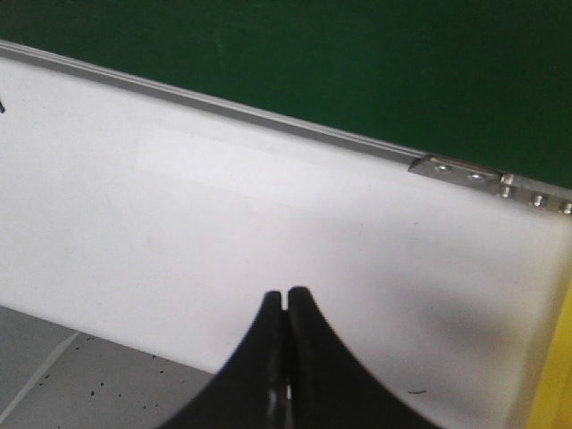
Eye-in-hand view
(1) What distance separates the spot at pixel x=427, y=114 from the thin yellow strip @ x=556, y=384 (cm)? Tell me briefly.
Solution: About 16.1 centimeters, straight-line.
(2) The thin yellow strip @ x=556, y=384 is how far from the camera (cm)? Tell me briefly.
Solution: The thin yellow strip @ x=556, y=384 sits about 23.5 centimeters away.
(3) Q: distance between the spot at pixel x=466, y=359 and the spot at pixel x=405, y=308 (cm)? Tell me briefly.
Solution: Estimated: 4.6 centimeters.
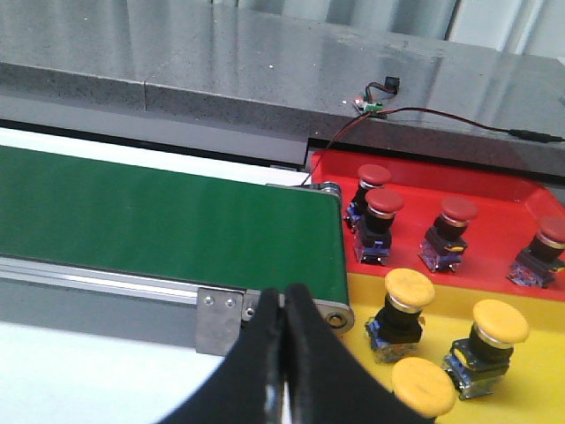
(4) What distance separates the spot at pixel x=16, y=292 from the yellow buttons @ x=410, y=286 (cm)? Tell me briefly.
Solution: About 31.0 centimeters, straight-line.
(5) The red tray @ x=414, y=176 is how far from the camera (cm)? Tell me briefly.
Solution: The red tray @ x=414, y=176 sits about 60.4 centimeters away.
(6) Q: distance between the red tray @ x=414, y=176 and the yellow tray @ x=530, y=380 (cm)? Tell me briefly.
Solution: Estimated: 30.5 centimeters.
